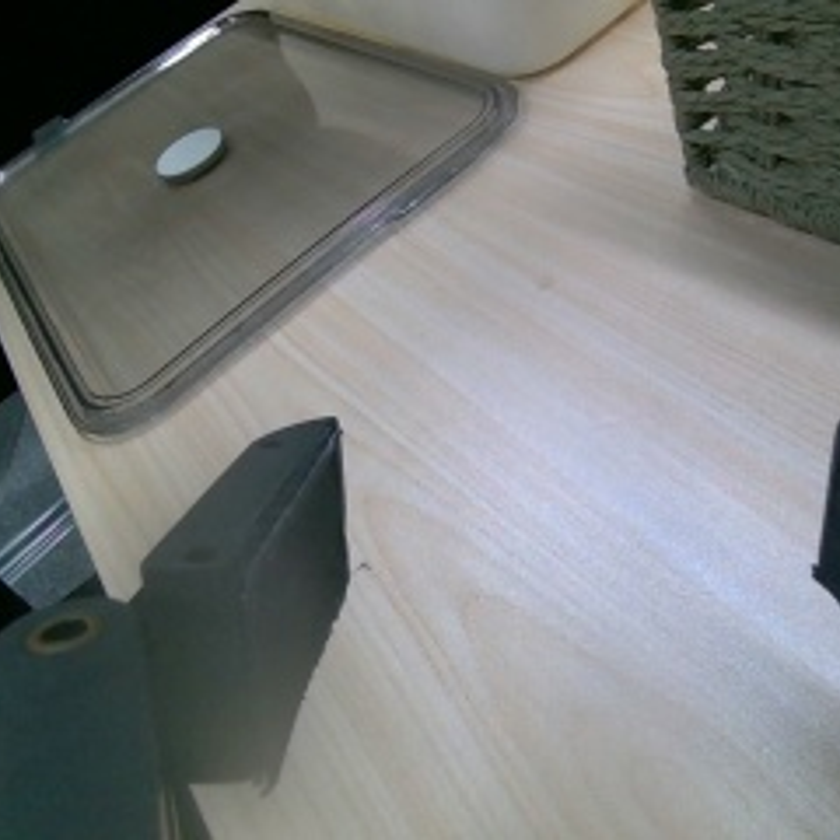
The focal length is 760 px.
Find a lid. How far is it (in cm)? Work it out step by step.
Pixel: (176, 215)
Edges: (29, 330), (382, 49)
Size in the image = √((382 - 29)² + (330 - 49)²) = 451 px
Real size ≈ 20.2 cm
Distance = focal length × real size / size in the image = 760 × 20.2 / 451 = 34.0 cm
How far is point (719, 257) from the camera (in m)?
0.207
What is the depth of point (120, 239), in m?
0.339
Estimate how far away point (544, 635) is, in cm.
15.8
